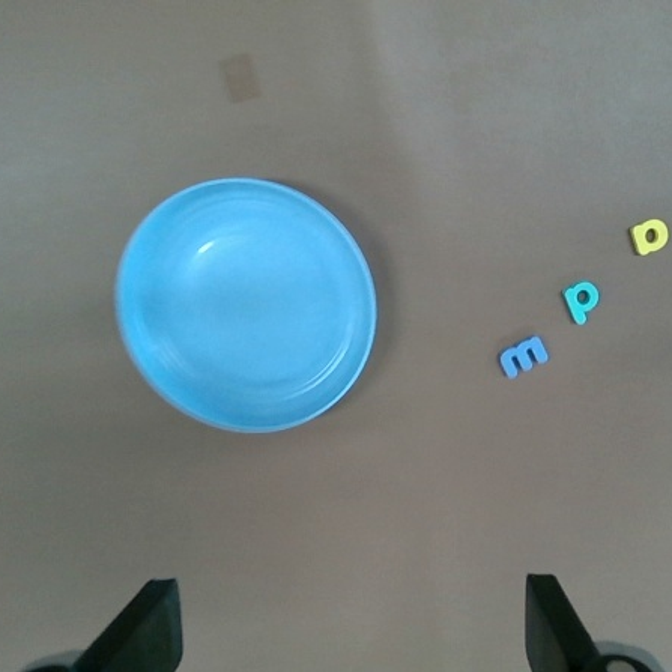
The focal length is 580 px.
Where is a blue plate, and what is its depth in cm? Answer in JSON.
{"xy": [245, 289], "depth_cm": 45.7}
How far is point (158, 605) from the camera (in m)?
0.136
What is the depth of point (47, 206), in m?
0.442
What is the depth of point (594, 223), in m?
0.449
